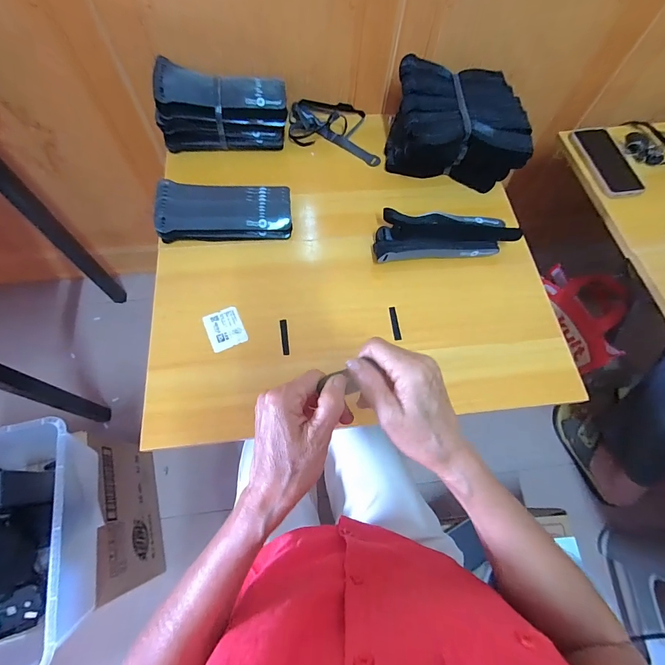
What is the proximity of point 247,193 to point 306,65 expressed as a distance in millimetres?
262

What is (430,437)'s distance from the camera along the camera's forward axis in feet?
0.858

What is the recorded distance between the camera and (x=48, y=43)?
558mm

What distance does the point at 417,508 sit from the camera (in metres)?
0.494

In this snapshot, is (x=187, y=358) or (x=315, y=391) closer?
(x=315, y=391)

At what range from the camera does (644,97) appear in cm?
76.3

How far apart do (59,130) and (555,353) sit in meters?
0.961

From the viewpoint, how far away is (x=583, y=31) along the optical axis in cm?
63.4

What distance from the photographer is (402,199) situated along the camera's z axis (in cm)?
61.8

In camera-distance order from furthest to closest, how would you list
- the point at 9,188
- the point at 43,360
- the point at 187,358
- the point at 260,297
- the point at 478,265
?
1. the point at 43,360
2. the point at 9,188
3. the point at 478,265
4. the point at 260,297
5. the point at 187,358

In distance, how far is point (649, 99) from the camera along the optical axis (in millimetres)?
764

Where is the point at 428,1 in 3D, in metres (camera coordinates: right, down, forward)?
(0.150, -0.515, 0.554)

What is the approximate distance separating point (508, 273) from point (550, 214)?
395mm

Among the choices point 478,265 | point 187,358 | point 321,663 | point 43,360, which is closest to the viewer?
point 321,663

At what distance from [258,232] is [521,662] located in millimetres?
547

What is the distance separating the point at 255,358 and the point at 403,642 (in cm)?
34.2

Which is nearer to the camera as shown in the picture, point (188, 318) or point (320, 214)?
point (188, 318)

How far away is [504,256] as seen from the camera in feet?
1.929

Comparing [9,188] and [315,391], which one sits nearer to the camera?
[315,391]

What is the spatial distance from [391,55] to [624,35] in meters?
0.419

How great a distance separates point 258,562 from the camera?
39.6 centimetres

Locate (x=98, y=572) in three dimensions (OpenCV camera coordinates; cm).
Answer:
(-37.2, 38.1, 56.5)

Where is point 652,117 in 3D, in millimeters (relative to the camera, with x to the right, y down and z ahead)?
(721, -485, 802)
